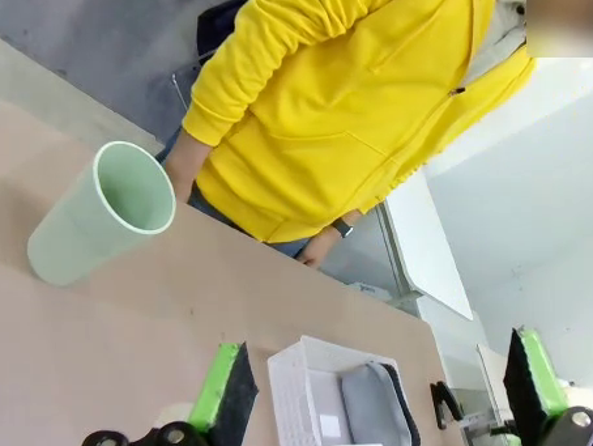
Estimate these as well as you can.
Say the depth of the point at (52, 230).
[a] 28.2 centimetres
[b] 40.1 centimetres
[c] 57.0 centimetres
b
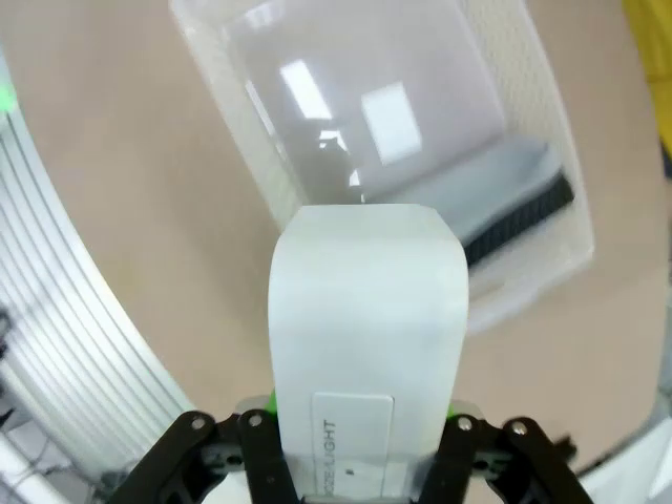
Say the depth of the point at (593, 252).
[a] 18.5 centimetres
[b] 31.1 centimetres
b
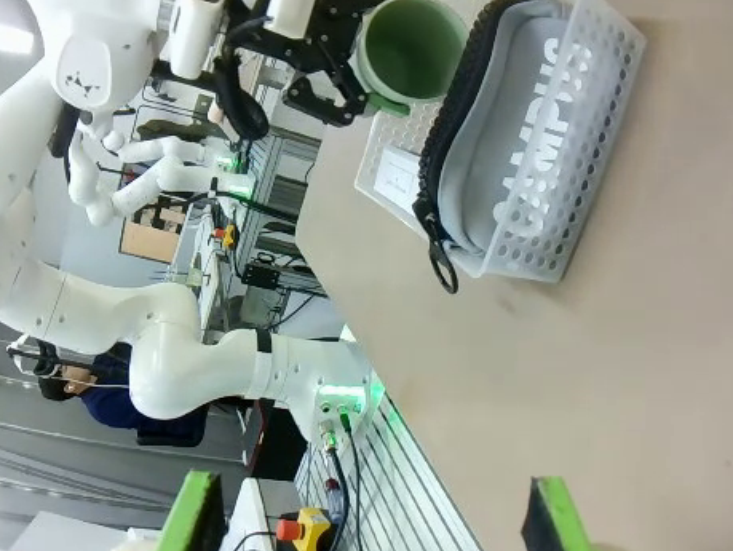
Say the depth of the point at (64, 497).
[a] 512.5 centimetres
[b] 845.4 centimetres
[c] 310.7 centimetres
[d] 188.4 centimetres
c
